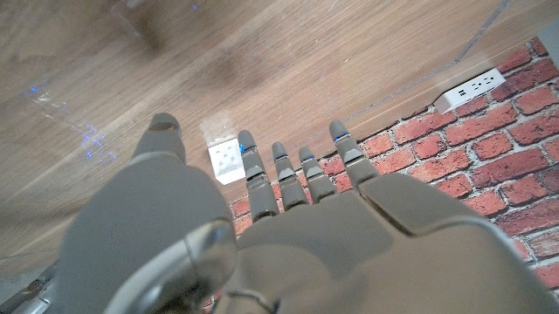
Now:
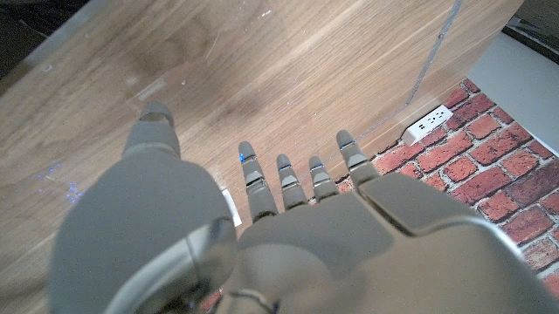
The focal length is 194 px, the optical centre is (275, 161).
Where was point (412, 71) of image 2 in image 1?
[479, 16]
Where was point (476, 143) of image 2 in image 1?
[521, 119]
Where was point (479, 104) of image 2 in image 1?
[540, 71]
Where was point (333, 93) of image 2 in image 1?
[373, 35]
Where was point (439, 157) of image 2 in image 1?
[471, 130]
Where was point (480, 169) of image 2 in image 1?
[516, 149]
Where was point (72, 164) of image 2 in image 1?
[61, 89]
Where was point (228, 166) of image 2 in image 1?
[239, 113]
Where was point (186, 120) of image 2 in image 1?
[191, 49]
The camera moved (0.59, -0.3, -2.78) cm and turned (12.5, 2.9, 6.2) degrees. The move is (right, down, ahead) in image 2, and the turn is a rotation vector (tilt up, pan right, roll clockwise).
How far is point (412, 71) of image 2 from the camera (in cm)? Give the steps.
Match in image 1: (479, 16)
Lens distortion: small, but non-square pixels can throw off triangulation
Depth ≈ 37.6 cm
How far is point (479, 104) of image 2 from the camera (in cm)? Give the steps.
Match in image 1: (540, 71)
Lens distortion: small, but non-square pixels can throw off triangulation
Depth ≈ 69.8 cm
